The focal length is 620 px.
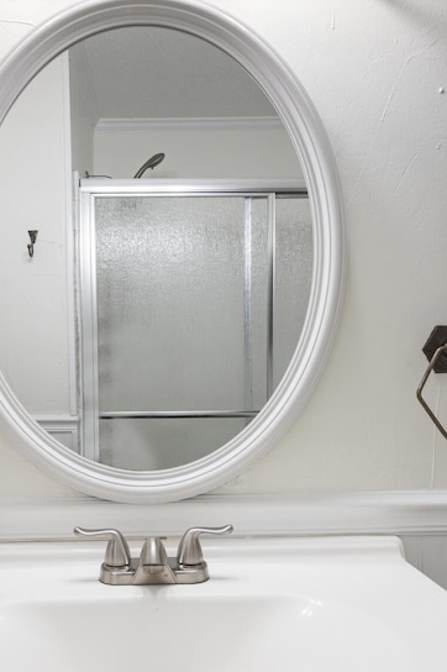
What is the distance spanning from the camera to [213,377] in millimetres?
981

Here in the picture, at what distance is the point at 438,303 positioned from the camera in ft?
3.48

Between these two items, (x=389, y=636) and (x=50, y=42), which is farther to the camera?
(x=50, y=42)

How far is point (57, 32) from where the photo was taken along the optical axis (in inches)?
39.1

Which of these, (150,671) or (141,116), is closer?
(150,671)

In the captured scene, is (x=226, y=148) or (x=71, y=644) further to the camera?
(x=226, y=148)

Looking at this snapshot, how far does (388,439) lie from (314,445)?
0.40 feet

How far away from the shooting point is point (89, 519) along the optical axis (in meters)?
0.95

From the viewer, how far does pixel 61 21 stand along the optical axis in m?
0.99

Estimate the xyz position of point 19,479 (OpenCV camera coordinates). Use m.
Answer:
(-0.33, 0.23, 0.96)

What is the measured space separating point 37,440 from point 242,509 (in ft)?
1.14

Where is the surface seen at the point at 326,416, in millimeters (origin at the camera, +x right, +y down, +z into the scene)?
(166, 135, 1029)

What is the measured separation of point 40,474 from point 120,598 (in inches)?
10.7

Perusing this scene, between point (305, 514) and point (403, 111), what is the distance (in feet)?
2.19

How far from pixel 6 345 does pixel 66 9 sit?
0.53 metres

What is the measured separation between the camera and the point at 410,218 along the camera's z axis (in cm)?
106

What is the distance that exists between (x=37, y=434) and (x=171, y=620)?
362mm

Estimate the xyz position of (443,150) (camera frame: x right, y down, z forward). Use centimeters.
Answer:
(35, -30, 107)

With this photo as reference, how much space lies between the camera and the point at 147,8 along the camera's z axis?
102 centimetres

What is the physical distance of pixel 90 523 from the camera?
0.95 metres

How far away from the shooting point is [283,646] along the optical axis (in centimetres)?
75
